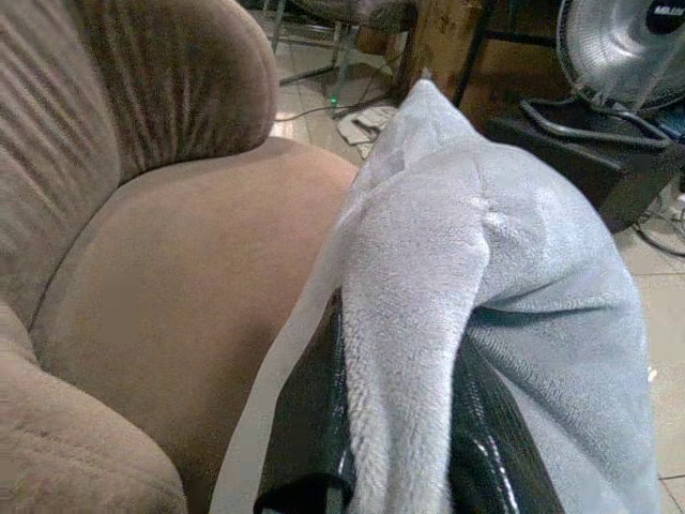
(1) How far into the scene is the spot at (79, 196), counting from the camera (cm)? A rough figure will do. Reply in plain English.
Solution: The range from the camera to the spot at (79, 196) is 58 centimetres.
(2) I need to know which is nearer the camera, the spot at (286, 217) or the spot at (422, 227). Reply in plain English.
Solution: Between the spot at (286, 217) and the spot at (422, 227), the lens is nearest to the spot at (422, 227).
(3) Which is further into the scene, the spot at (298, 184) or the spot at (400, 203)? Reply in plain English.
Solution: Between the spot at (298, 184) and the spot at (400, 203), the object deeper in the scene is the spot at (298, 184).
(4) What is the depth value of the spot at (223, 297) (cm)? A rough figure will do. Reply in plain English.
Solution: The camera is separated from the spot at (223, 297) by 53 centimetres.
(5) What's the depth of the spot at (91, 169) in this frame (cm)? A rough figure will do. Reply in plain English.
Solution: The spot at (91, 169) sits 60 centimetres from the camera.
